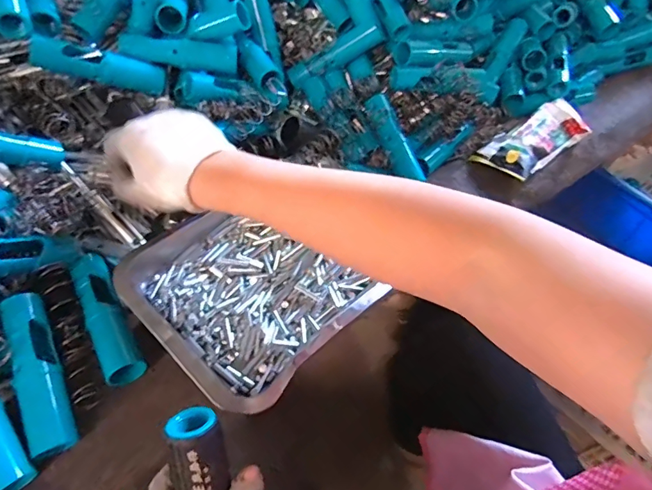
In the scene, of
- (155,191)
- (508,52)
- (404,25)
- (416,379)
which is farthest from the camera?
(416,379)

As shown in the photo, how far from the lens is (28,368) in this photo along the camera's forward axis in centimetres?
32.2

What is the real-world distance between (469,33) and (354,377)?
2.581 ft

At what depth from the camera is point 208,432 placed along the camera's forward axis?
0.864ft

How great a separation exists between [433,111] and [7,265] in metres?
0.46

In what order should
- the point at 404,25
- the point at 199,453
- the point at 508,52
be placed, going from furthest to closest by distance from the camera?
the point at 508,52
the point at 404,25
the point at 199,453

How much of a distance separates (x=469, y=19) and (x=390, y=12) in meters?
0.12

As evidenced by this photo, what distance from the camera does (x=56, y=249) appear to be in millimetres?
366

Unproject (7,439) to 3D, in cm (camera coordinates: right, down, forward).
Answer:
(-21.8, 13.3, 30.2)

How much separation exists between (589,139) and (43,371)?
2.267 feet

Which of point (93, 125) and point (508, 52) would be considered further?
point (508, 52)

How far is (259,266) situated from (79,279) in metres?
0.15

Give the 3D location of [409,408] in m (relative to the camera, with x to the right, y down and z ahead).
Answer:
(0.147, 0.286, 0.776)

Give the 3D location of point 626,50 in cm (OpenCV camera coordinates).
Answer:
(48.0, -31.0, 70.9)

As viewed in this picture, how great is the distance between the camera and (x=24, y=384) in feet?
1.04

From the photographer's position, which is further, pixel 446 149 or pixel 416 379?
pixel 416 379

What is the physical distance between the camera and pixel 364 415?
101.6 centimetres

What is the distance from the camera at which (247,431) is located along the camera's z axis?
35.80 inches

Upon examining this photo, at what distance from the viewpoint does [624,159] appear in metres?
1.02

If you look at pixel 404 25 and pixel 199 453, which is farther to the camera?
pixel 404 25

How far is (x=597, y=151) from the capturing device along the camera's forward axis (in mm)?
625

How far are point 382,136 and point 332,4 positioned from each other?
0.21 meters

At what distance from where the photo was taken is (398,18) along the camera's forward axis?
1.786 feet
